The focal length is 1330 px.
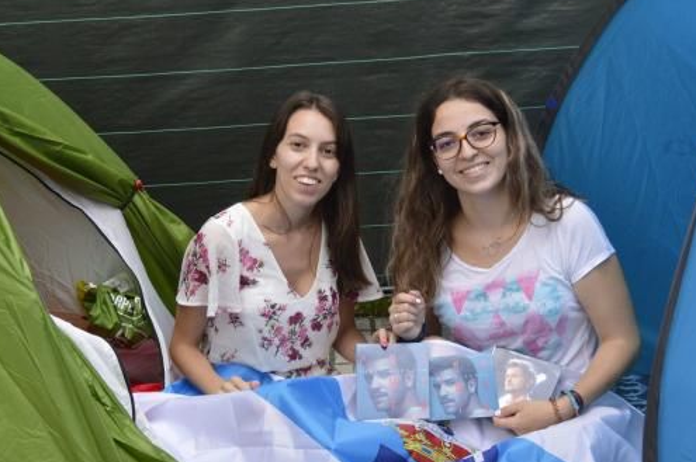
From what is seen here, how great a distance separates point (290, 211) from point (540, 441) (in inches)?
37.2

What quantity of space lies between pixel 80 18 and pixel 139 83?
323 mm

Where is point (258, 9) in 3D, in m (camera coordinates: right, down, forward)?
(-0.34, -0.82, 4.96)

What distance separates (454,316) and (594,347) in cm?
34

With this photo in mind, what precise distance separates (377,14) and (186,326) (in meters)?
1.92

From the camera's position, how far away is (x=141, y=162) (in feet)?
16.6

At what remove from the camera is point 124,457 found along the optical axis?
2.90 meters

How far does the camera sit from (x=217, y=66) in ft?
16.4

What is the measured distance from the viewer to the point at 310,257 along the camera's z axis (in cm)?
358

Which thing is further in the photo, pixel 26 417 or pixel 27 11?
pixel 27 11

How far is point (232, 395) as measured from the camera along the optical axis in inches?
124

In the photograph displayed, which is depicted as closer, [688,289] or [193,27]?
[688,289]

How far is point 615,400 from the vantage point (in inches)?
128

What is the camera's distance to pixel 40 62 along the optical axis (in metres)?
4.95

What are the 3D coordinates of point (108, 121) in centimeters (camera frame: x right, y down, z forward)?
(-91, -42, 501)

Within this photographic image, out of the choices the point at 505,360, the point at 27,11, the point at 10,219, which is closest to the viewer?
the point at 505,360

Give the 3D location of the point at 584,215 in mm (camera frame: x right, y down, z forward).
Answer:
(563, -36, 3260)

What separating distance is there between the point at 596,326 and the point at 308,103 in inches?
36.4

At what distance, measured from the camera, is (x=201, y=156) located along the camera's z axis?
16.7 ft

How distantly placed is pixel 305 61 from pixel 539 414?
2263 millimetres

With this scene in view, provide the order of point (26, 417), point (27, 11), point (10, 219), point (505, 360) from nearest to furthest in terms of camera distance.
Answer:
1. point (26, 417)
2. point (505, 360)
3. point (10, 219)
4. point (27, 11)

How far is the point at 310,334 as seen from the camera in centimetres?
353

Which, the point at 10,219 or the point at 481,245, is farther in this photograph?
the point at 10,219
